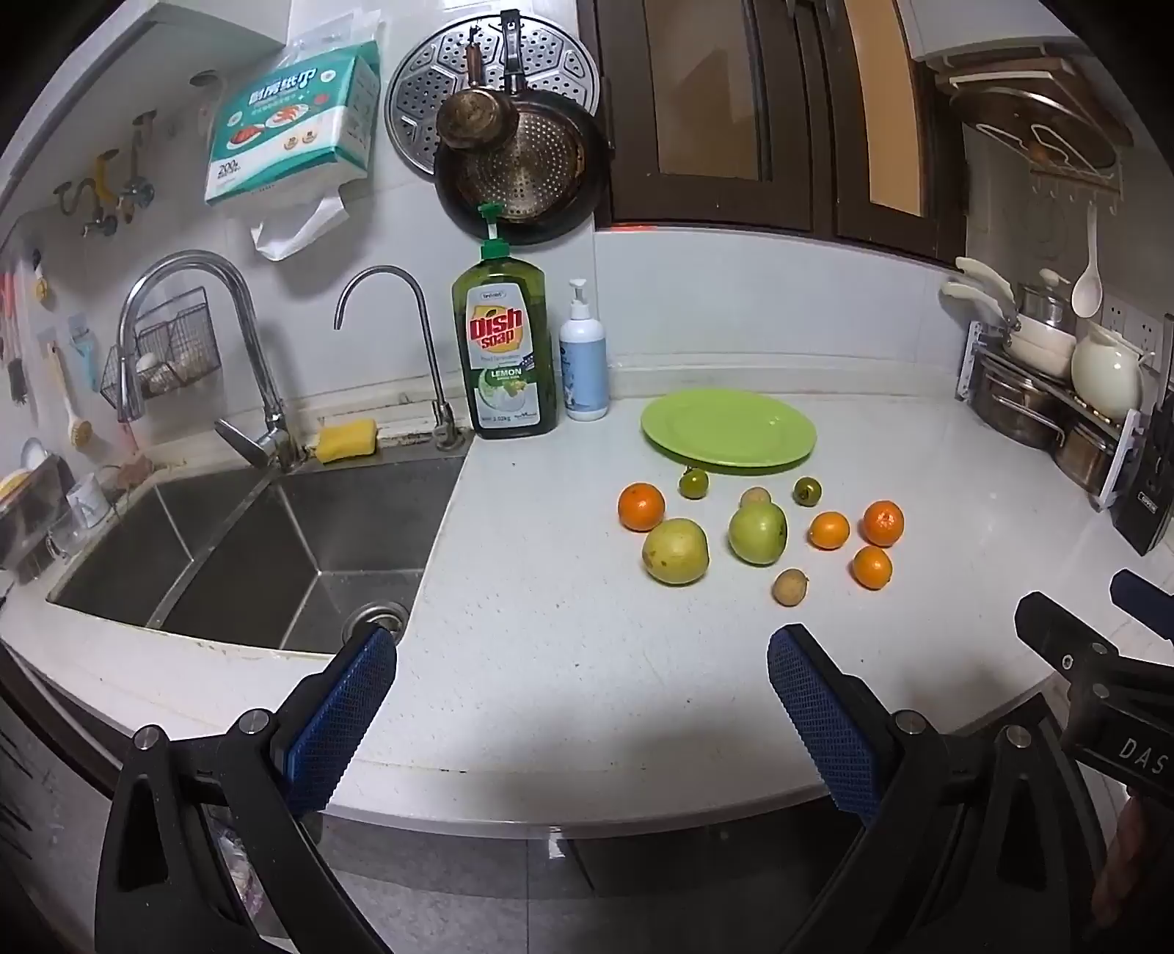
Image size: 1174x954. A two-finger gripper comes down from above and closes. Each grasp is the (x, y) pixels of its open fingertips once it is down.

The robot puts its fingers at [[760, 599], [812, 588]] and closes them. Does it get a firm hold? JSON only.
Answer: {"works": true}

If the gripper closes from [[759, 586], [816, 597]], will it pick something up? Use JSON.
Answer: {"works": true}

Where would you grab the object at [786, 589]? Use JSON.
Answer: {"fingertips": [[759, 594], [815, 596]]}

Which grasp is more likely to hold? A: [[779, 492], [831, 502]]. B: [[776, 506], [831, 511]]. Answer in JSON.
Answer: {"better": "A", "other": "slips"}

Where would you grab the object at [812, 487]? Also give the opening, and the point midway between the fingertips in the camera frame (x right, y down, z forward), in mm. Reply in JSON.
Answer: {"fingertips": [[778, 494], [831, 500]], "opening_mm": 57, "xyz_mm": [223, -1, 410]}

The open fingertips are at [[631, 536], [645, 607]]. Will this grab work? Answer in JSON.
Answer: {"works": false, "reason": "slips"}

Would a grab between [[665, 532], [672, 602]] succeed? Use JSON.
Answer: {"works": true}

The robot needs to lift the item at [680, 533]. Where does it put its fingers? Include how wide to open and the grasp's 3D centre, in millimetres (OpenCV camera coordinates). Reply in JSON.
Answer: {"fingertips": [[635, 561], [714, 563]], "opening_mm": 60, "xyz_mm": [71, 48, 335]}

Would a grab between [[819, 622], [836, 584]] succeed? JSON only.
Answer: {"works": false, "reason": "misses"}

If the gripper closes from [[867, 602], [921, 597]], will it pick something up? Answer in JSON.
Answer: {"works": false, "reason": "misses"}

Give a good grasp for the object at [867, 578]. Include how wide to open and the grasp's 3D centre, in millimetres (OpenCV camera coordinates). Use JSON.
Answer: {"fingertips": [[841, 578], [895, 574]], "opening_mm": 56, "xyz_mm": [235, 63, 310]}

